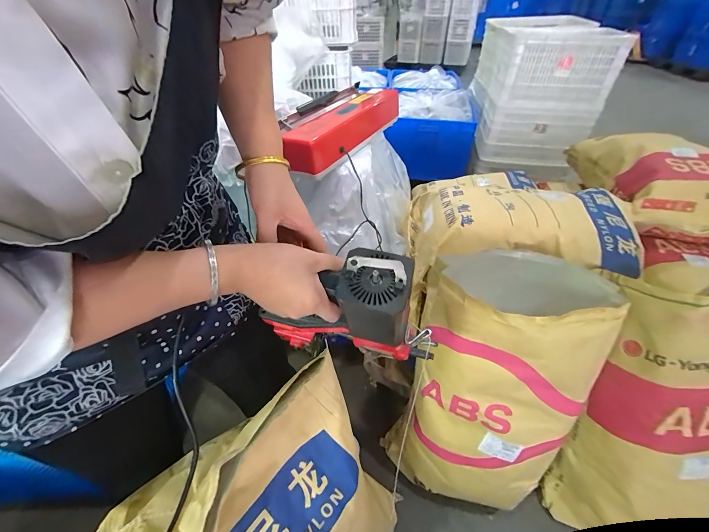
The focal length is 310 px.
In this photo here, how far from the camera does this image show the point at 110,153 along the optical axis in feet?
0.45

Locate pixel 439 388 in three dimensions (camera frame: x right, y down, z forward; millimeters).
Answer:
(188, 272, 685)

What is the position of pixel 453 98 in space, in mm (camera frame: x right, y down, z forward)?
(645, -1092, 2018)

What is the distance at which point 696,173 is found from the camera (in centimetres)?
106.8

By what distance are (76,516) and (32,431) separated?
115.6 cm

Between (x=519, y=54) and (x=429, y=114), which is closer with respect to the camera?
(x=519, y=54)

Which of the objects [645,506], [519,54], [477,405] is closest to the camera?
[477,405]

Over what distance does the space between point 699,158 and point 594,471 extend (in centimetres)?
114.2

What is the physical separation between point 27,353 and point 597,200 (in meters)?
1.19

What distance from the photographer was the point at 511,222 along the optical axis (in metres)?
0.82

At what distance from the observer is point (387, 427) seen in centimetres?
101.1

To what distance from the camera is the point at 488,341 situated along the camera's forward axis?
0.56 metres

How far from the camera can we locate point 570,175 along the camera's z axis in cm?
193.2

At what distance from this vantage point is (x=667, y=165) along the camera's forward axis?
1104mm

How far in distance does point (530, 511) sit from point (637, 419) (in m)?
0.43

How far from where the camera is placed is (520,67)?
1.50 meters

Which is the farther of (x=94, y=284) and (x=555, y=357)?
(x=555, y=357)

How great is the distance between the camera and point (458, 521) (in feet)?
2.79

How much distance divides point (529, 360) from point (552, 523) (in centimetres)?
63.5

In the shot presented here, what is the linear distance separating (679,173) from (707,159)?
13.1 cm

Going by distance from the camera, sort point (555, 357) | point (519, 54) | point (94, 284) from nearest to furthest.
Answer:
point (94, 284) < point (555, 357) < point (519, 54)

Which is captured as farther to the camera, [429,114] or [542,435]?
[429,114]

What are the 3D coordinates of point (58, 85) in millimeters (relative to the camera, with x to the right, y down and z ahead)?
(-111, -68, 117)
